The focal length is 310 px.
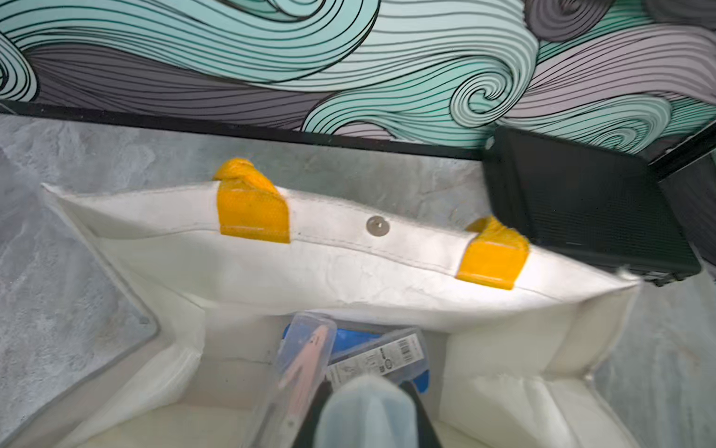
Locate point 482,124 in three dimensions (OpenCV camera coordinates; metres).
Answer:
(0.210, -0.157, 0.517)

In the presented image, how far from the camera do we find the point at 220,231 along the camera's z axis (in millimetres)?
179

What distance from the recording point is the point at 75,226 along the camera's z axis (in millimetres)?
146

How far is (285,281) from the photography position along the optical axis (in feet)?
0.685

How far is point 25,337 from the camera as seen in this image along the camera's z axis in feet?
0.963

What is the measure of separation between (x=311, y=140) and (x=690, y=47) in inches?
21.93

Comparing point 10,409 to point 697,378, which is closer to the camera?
point 10,409

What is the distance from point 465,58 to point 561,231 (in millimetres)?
254

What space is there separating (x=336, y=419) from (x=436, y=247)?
12.2cm

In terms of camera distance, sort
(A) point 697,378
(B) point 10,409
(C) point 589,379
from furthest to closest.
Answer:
1. (A) point 697,378
2. (B) point 10,409
3. (C) point 589,379

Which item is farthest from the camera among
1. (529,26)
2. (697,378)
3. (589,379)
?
(697,378)

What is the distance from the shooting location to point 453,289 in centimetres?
20.2

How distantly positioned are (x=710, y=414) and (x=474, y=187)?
416 mm

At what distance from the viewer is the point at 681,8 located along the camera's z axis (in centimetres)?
37.9

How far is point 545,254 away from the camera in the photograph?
0.184 metres

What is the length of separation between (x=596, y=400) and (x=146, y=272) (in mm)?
254

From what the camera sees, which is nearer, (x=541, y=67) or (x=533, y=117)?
(x=541, y=67)

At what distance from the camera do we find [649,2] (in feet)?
1.211

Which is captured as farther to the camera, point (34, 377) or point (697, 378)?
point (697, 378)

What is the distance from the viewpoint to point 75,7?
0.328m

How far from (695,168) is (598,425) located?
0.717 meters

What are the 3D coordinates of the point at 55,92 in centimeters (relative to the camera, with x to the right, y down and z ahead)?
(-38.3, -15.7, 40.4)

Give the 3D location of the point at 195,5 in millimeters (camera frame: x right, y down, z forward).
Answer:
(-174, -220, 335)
